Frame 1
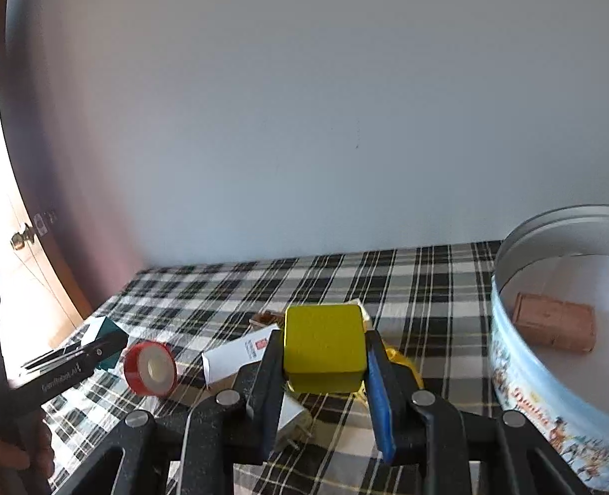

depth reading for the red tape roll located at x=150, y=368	0.244 meters
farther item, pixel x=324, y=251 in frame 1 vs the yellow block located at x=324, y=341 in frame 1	pixel x=324, y=251 in frame 1
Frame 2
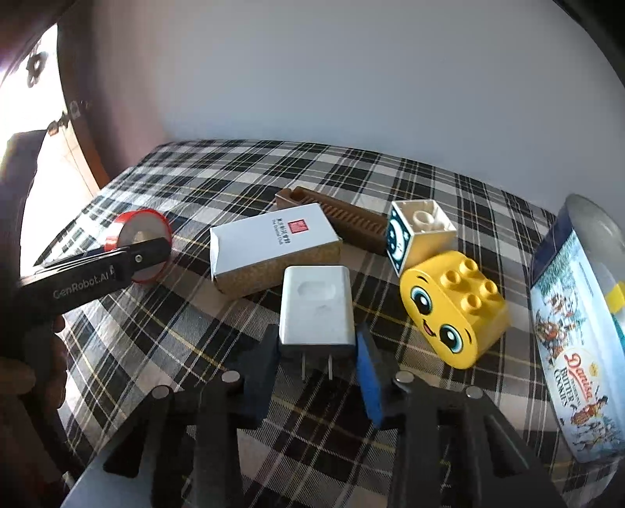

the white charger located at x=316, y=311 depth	0.112 meters
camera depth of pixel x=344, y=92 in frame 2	0.236 meters
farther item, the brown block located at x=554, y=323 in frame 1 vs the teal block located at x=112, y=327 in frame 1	the teal block
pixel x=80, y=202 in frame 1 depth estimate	0.633 meters
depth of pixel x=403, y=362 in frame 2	0.114 meters
